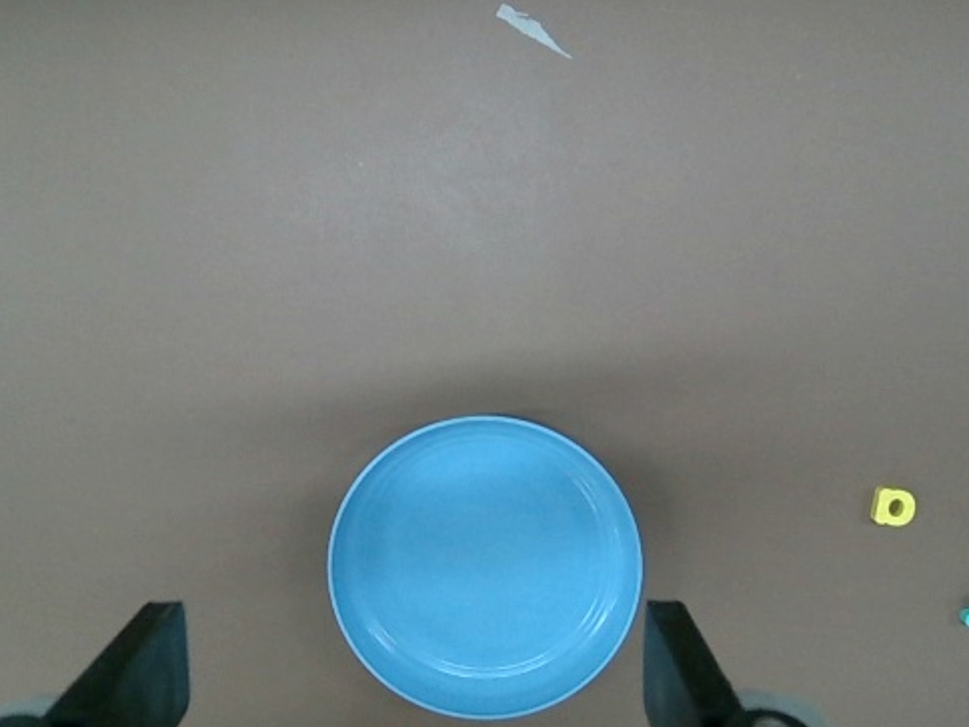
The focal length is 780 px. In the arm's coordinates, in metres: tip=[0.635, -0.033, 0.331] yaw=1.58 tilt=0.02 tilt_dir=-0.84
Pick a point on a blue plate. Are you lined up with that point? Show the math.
Blue plate: at (485, 557)
Going straight down, the gripper lands at: (459, 369)
Offset right in the picture ≈ 0.015 m
Offset up in the picture ≈ -0.123 m
Picture right, in the arm's axes = (cos(yaw), sin(yaw)) = (cos(1.58), sin(1.58)) = (-0.009, 1.000)
Picture up, in the arm's axes = (-sin(yaw), cos(yaw)) = (-1.000, -0.009)
Move = offset right × picture right + offset up × picture up = 0.015 × (-0.009, 1.000) + (-0.123) × (-1.000, -0.009) = (0.123, 0.016) m
New position = tip + move = (0.635, -0.033) + (0.123, 0.016) = (0.758, -0.017) m
Distance to move = √(0.123² + 0.016²) = 0.124 m
Lined up (within 0.02 m)? 0.124 ≥ 0.02, so no
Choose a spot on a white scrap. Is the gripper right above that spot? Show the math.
White scrap: at (521, 21)
Going straight down, the gripper lands at: (459, 369)
Offset right in the picture ≈ 0.044 m
Offset up in the picture ≈ 0.217 m
Picture right, in the arm's axes = (cos(yaw), sin(yaw)) = (cos(1.58), sin(1.58)) = (-0.009, 1.000)
Picture up, in the arm's axes = (-sin(yaw), cos(yaw)) = (-1.000, -0.009)
Move = offset right × picture right + offset up × picture up = 0.044 × (-0.009, 1.000) + 0.217 × (-1.000, -0.009) = (-0.217, 0.042) m
New position = tip + move = (0.635, -0.033) + (-0.217, 0.042) = (0.418, 0.009) m
Distance to move = √((-0.217)² + 0.042²) = 0.221 m
Lined up (within 0.02 m)? 0.221 ≥ 0.02, so no
